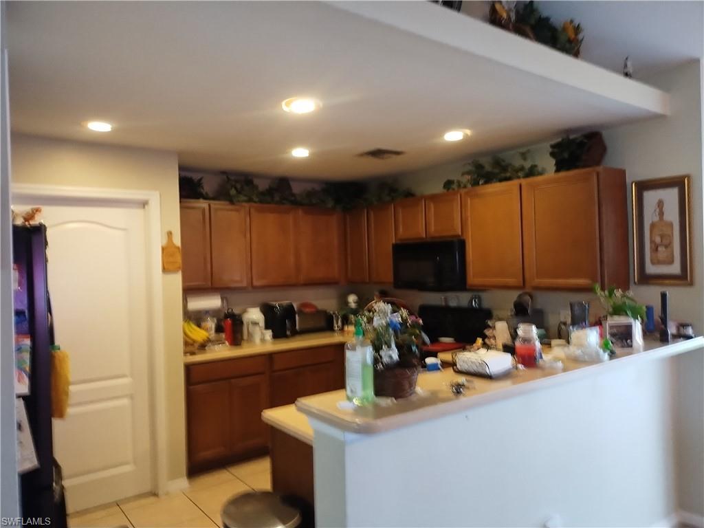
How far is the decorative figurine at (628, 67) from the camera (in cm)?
268.3
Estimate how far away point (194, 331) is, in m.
4.06
